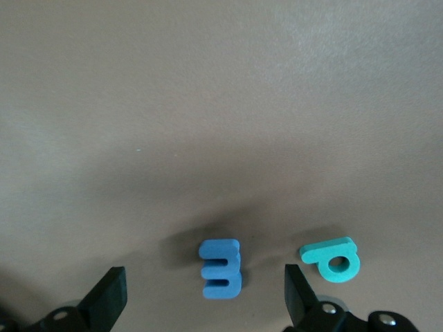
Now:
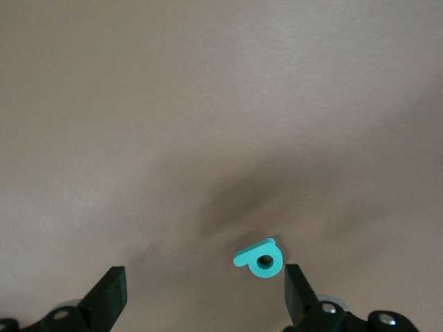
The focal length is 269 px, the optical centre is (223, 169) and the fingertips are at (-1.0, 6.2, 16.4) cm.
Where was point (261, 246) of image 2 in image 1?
[339, 245]
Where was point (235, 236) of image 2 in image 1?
[303, 227]
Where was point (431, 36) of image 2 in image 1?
out of view
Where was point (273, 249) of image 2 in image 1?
[352, 251]
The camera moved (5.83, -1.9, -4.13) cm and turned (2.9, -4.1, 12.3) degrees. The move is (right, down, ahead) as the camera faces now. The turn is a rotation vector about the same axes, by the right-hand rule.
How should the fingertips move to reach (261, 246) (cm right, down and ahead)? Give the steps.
Same point in image 1: (339, 245)
Lens distortion: small
With the camera's turn undone = (339, 245) rotated by (-2.9, 4.1, -12.3) degrees = (380, 233)
Disparity in x = 380 - 261 = 119 px
Pixels from centre = 380 - 223 = 157 px
Depth = (focal length * move right - pixels from centre * move ahead) / disparity = (269 * 5.83 - 157 * (-4.13)) / 119 = (1568.27 - (-648.41)) / 119 = 2216.68 / 119 = 18.6 cm
Right of the camera = (x - centre x) * depth / focal length = (261 - 223) * 18.6 / 269 = 2.6 cm
Down from the camera = (y - centre y) * depth / focal length = (246 - 169) * 18.6 / 269 = 5.3 cm
From the fingertips = (right, down, depth) - fingertips = (2.6, 5.3, 18.6) - (-1.0, 6.2, 16.4) = (3.6, -0.9, 2.2) cm
Would closing now pinch that exact spot? no
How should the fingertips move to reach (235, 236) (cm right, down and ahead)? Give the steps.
Same point in image 1: (303, 227)
Lens distortion: small
With the camera's turn undone = (303, 227) rotated by (-2.9, 4.1, -12.3) degrees = (338, 222)
Disparity in x = 338 - 235 = 103 px
Pixels from centre = 338 - 223 = 115 px
Depth = (focal length * move right - pixels from centre * move ahead) / disparity = (269 * 5.83 - 115 * (-4.13)) / 103 = (1568.27 - (-474.95)) / 103 = 2043.22 / 103 = 19.8 cm
Right of the camera = (x - centre x) * depth / focal length = (235 - 223) * 19.8 / 269 = 0.9 cm
Down from the camera = (y - centre y) * depth / focal length = (236 - 169) * 19.8 / 269 = 4.9 cm
From the fingertips = (right, down, depth) - fingertips = (0.9, 4.9, 19.8) - (-1.0, 6.2, 16.4) = (1.9, -1.3, 3.4) cm
Would closing now pinch that exact spot? no
